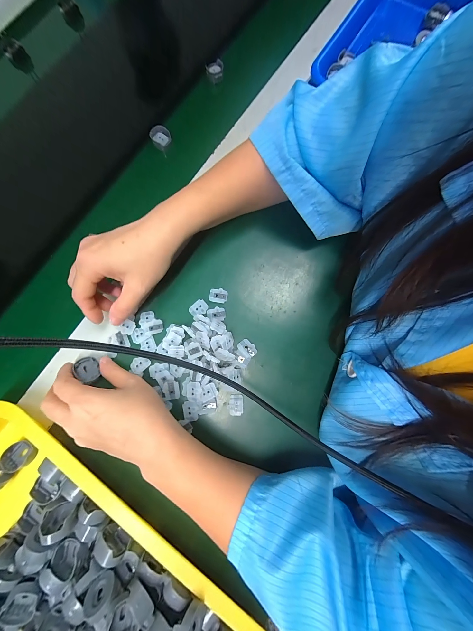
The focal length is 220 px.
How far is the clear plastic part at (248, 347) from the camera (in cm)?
24.8
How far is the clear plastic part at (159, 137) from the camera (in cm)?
30.8
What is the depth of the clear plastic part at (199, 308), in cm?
25.9
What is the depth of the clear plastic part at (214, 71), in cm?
32.4
